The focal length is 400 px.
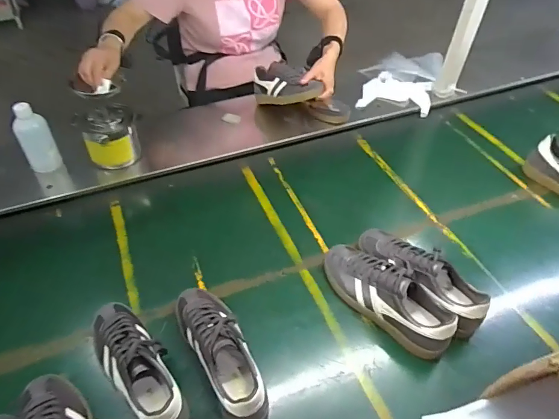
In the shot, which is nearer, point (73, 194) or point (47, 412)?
point (47, 412)

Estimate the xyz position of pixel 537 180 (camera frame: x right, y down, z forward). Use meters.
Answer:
(0.629, -0.070, 1.067)

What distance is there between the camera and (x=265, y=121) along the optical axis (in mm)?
1278

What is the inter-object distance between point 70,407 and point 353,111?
1.054m

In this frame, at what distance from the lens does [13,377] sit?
0.691m

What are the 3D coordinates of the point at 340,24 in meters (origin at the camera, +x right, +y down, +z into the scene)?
(0.161, -0.507, 1.153)

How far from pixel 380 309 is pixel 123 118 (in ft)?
2.364

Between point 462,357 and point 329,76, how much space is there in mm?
715

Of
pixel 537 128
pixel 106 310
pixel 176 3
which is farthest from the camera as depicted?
pixel 537 128

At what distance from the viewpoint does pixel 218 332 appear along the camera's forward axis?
631 millimetres

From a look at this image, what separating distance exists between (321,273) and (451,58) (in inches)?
31.84

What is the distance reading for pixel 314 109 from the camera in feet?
3.899

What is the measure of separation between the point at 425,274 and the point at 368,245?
0.475ft

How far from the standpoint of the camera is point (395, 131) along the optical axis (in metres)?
1.314

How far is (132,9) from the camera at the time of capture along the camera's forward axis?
1.107 metres

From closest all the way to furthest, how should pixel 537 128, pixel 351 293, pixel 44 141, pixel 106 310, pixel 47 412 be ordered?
pixel 47 412 < pixel 106 310 < pixel 351 293 < pixel 44 141 < pixel 537 128

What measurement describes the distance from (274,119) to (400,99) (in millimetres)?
394

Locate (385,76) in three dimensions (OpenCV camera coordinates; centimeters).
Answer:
(33.4, -42.7, 135.9)

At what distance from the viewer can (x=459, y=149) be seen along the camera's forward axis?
4.263ft

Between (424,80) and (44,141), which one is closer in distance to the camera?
(44,141)

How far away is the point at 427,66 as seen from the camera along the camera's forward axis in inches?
54.30

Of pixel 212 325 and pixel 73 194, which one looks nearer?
pixel 212 325

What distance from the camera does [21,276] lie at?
909mm
